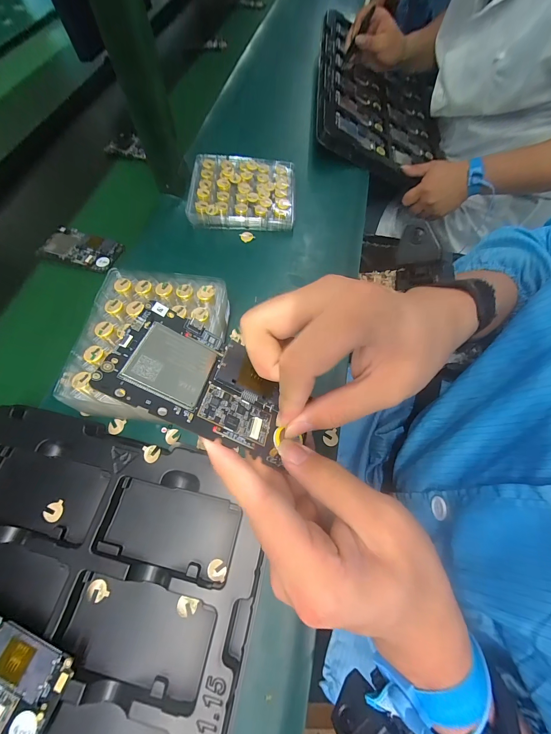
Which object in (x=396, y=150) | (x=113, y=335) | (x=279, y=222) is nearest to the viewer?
(x=113, y=335)

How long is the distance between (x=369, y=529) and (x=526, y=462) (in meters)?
0.13

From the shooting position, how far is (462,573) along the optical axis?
0.21m

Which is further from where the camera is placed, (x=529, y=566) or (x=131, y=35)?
(x=131, y=35)

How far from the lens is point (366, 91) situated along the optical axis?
0.65m

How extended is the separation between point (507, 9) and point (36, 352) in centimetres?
97.2

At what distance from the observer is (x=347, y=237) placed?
500 millimetres

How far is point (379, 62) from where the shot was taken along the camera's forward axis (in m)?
0.64

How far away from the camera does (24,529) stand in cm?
29.1

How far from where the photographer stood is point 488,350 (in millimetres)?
274

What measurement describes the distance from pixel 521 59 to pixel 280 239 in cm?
50.6

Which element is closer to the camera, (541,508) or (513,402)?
(541,508)

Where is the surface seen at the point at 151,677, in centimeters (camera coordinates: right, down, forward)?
(-10.6, 26.7, 25.1)

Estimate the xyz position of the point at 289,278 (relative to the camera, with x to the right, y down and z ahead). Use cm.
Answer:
(2.1, -13.3, 43.8)

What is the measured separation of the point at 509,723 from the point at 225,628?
19.7 centimetres

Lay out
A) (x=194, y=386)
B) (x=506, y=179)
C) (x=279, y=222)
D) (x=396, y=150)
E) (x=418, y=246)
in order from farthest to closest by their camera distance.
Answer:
(x=396, y=150), (x=506, y=179), (x=279, y=222), (x=418, y=246), (x=194, y=386)

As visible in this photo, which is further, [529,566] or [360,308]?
[529,566]

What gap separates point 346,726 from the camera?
17.5cm

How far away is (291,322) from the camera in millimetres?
165

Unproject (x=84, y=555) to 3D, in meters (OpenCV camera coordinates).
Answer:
(-0.182, 0.179, 0.277)

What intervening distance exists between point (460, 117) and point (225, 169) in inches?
21.15

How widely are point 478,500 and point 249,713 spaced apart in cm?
25.7

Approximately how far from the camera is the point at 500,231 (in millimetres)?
313
